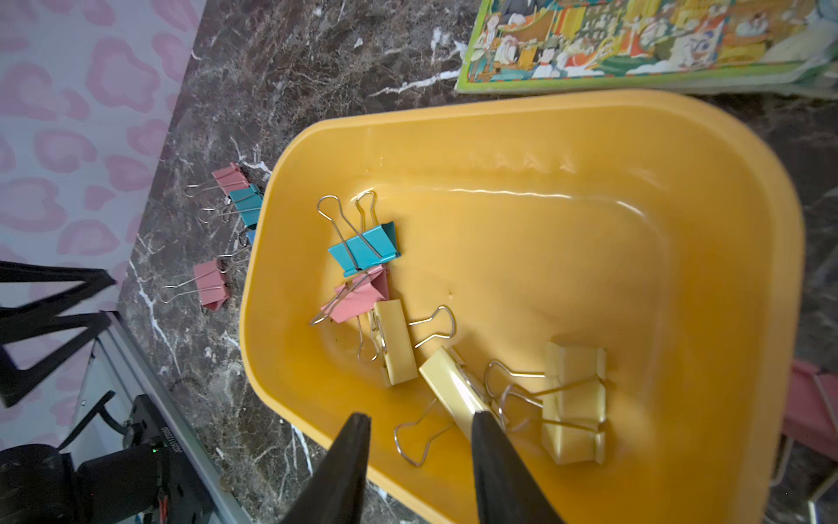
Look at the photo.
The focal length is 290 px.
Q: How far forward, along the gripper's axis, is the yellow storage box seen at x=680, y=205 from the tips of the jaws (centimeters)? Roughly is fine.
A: 6
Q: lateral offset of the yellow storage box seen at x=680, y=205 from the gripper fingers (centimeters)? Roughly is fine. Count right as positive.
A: +11
